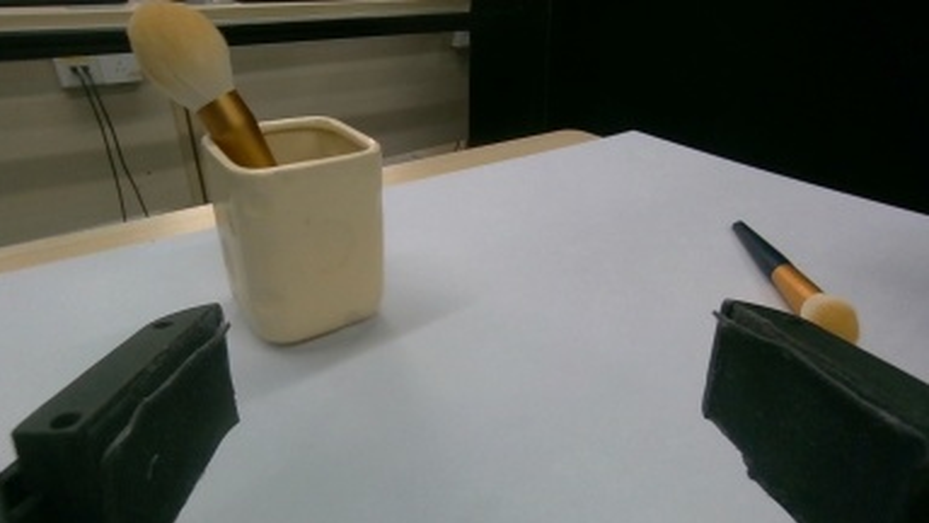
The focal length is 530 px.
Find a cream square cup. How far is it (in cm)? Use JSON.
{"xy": [296, 211], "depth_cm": 26.3}
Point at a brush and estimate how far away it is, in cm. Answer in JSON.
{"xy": [821, 308], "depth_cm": 31.3}
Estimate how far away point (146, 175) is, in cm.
138.4
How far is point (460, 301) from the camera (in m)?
0.354
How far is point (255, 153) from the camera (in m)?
0.283
